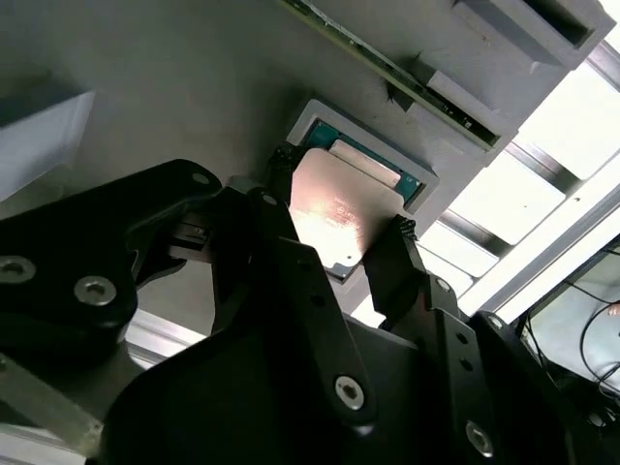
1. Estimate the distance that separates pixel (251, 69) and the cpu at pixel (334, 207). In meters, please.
The distance is about 0.057 meters.
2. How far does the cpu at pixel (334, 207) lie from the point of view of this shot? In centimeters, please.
Its depth is about 14.3 centimeters.
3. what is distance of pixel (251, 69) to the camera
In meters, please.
Maybe 0.134 meters.
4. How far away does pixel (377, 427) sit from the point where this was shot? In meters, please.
About 0.062 meters.
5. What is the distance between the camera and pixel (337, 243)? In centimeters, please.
Its depth is about 15.2 centimeters.
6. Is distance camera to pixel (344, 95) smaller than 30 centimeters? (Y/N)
Y
